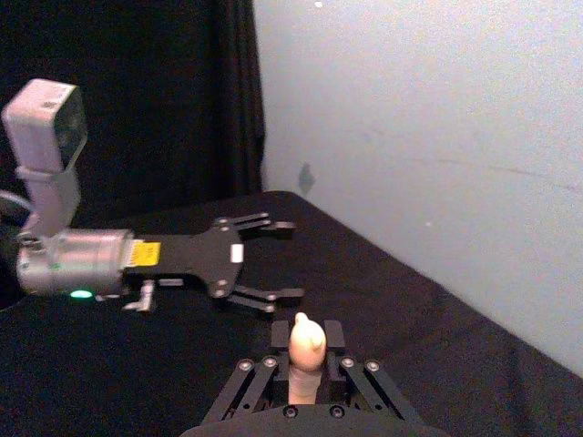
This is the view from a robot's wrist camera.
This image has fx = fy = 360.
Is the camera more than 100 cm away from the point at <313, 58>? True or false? False
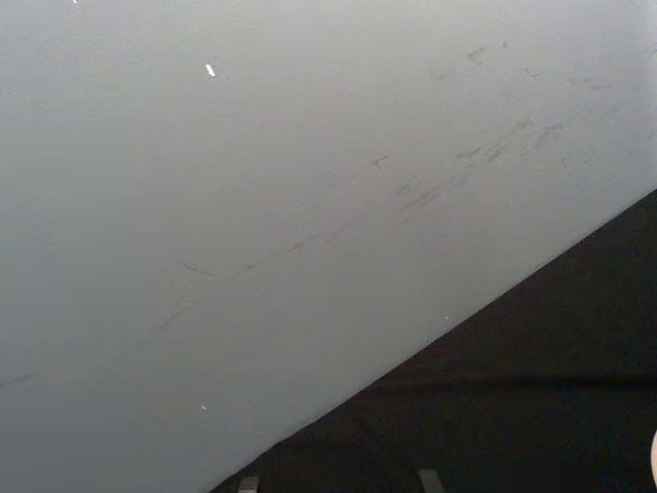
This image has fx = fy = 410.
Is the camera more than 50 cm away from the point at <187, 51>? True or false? False
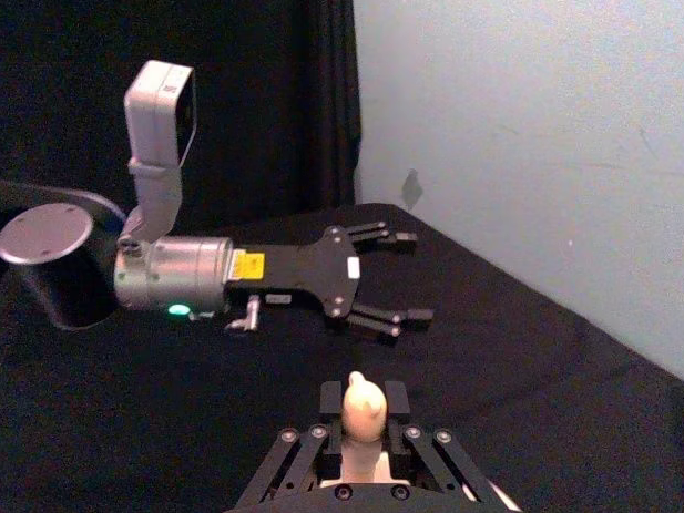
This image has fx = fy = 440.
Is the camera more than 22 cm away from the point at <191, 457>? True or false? True
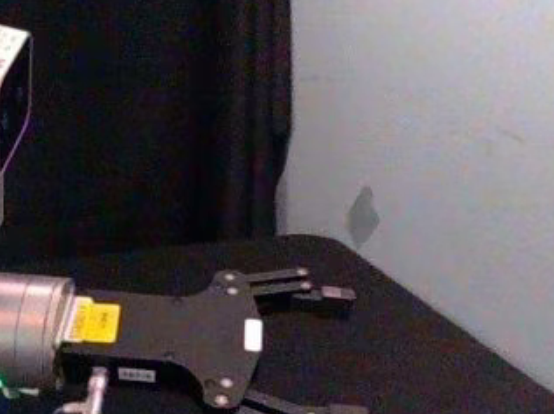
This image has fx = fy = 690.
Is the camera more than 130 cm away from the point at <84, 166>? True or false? False
